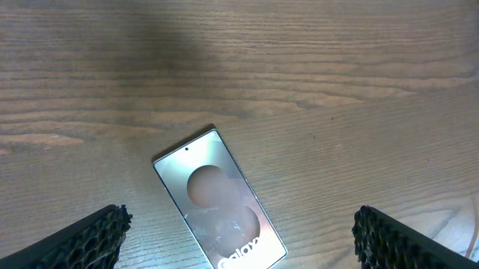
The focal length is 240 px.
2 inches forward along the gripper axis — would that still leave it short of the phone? Yep
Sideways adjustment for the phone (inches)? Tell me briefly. From here, 1.4 inches left.
